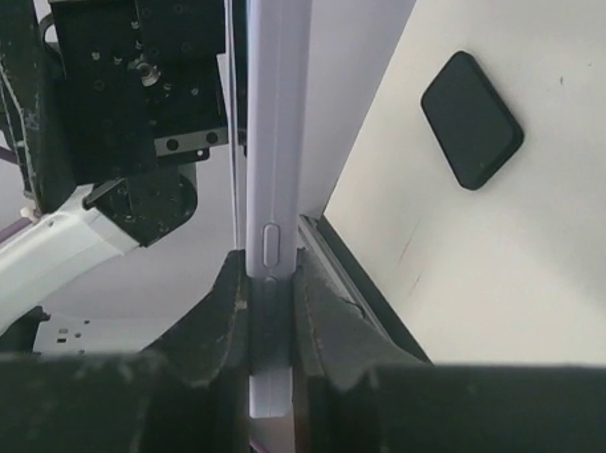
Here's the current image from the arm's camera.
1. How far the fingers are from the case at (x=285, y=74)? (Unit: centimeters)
Approximately 6.7 centimeters.
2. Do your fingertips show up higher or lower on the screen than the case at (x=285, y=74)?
Lower.
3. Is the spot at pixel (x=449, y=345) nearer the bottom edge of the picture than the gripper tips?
Yes.
